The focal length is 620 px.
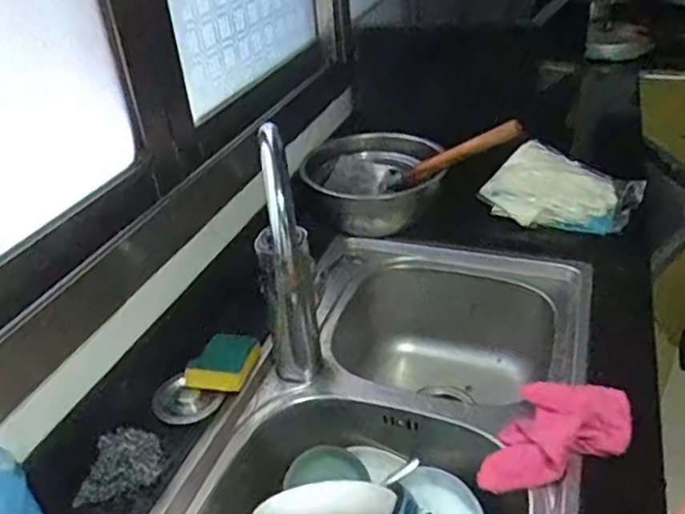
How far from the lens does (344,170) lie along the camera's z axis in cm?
115.7

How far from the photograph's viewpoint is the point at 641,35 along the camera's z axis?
167.7 cm

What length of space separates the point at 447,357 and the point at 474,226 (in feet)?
0.748

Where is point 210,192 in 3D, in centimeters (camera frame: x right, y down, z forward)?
(-22.9, -11.2, 107.8)

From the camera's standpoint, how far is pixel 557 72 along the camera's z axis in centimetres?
183.9

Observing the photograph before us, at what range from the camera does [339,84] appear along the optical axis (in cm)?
135.7

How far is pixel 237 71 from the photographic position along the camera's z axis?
99.5 cm

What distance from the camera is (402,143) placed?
1132 millimetres

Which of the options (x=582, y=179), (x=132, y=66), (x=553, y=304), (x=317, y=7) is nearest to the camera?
(x=132, y=66)

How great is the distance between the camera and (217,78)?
0.948m

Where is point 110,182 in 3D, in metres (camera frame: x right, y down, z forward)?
(-0.291, -0.093, 0.779)

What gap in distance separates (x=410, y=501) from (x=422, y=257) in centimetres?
40.9

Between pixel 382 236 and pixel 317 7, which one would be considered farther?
pixel 317 7

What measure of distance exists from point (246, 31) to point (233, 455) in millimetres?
662

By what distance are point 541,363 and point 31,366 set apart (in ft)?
2.727

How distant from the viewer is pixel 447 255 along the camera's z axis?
1.005m

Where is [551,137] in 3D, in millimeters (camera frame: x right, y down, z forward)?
(785, -449, 2334)

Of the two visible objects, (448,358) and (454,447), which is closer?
(454,447)

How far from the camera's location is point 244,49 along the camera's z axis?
3.316ft

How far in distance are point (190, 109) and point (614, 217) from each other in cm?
66.8

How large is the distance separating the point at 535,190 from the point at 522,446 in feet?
1.629

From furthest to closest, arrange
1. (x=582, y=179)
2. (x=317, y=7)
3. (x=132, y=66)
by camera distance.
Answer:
(x=317, y=7), (x=582, y=179), (x=132, y=66)

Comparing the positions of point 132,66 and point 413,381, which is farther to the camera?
point 413,381
